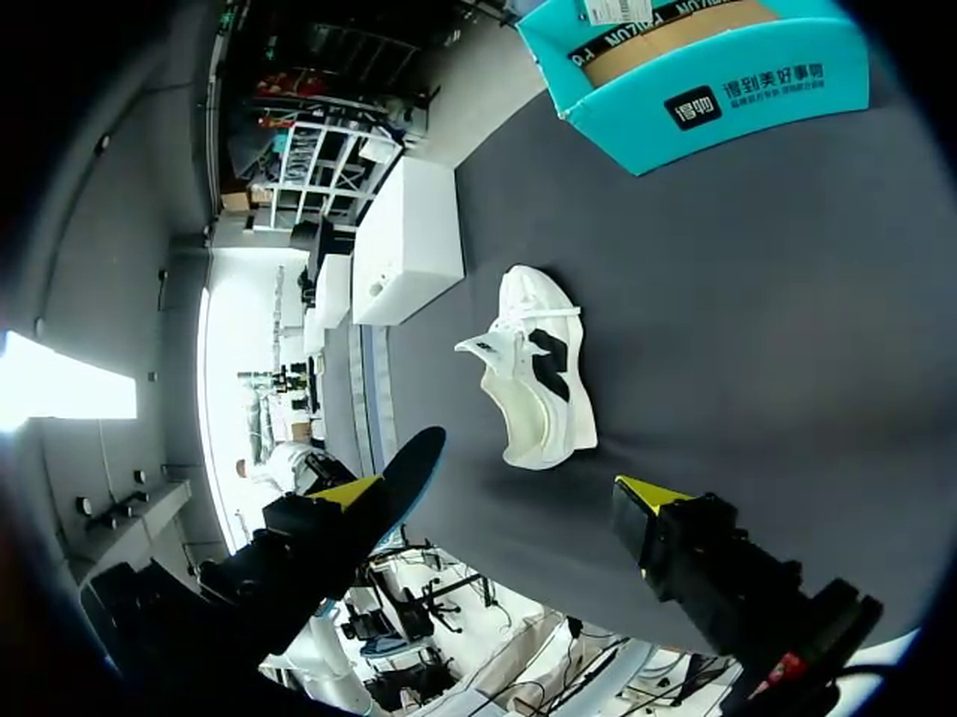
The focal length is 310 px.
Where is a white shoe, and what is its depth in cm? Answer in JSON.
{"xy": [534, 383], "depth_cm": 36.8}
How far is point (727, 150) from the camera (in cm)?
22.7
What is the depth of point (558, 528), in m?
0.457
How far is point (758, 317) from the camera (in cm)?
23.9
